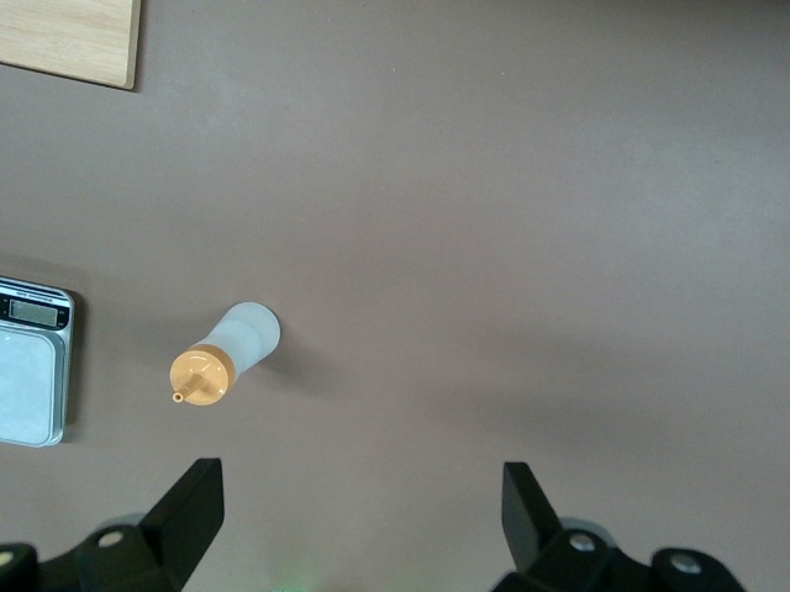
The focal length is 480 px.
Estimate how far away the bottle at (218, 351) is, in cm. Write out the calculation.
Actual size ≈ 4.7 cm
Edges: (206, 338), (239, 374)
Size in pixels = √((239 − 206)² + (374 − 338)²) = 49 px
Distance from the camera = focal length × actual size / size in pixels = 480 × 4.7 / 49 = 46.0 cm
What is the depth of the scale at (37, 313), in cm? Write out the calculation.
Actual size ≈ 19.6 cm
Edges: (37, 285), (37, 445)
Size in pixels = 445 − 285 = 160 px
Distance from the camera = focal length × actual size / size in pixels = 480 × 19.6 / 160 = 58.8 cm
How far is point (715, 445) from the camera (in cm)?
60.6
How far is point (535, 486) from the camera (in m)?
0.13
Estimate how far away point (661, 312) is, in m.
0.57
